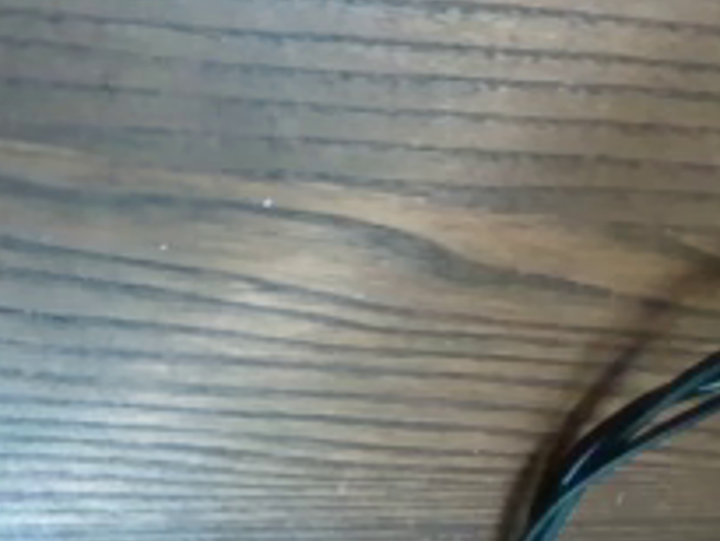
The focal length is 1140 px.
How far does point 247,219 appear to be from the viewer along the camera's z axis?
8.36 inches

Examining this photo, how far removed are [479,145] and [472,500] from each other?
0.081 metres

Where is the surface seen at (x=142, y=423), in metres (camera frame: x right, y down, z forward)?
(-0.040, 0.029, 0.221)

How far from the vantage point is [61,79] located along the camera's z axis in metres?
0.195

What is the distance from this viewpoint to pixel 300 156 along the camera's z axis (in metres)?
0.211

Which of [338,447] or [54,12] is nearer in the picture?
[54,12]

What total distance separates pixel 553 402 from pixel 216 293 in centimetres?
8.0

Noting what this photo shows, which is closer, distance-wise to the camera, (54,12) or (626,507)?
(54,12)

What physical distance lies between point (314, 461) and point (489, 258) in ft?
0.180

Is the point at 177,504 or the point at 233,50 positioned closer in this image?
the point at 233,50

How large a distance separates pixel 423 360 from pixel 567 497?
49mm

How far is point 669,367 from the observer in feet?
0.840

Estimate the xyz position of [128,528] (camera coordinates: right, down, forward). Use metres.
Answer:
(-0.044, 0.051, 0.229)

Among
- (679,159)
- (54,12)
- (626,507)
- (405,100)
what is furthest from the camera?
(626,507)

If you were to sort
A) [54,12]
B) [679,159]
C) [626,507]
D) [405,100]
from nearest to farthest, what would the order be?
[54,12], [405,100], [679,159], [626,507]

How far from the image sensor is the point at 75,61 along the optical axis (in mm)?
194

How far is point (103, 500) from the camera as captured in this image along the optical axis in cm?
22.5

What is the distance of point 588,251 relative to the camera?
9.34 inches

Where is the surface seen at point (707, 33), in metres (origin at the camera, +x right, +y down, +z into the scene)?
(0.069, -0.047, 0.226)

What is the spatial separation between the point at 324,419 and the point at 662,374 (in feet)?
0.262

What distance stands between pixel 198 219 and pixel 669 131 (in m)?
0.095

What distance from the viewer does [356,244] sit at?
0.220 m

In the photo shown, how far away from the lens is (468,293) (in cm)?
23.2
